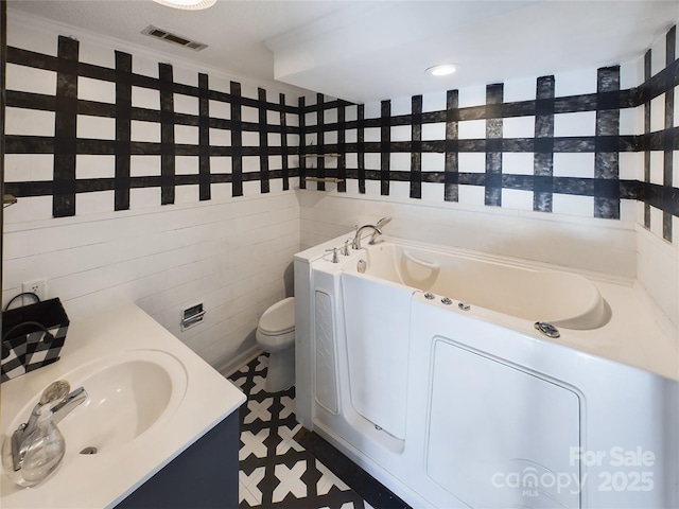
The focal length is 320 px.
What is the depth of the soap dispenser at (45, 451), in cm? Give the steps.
Edges: (53, 415), (21, 484)
Actual size ≈ 20.5 cm
Size in the image = √((53 - 21)² + (484 - 415)²) = 76 px
Distance = focal length · actual size / size in the image = 320 · 20.5 / 76 = 86.3 cm
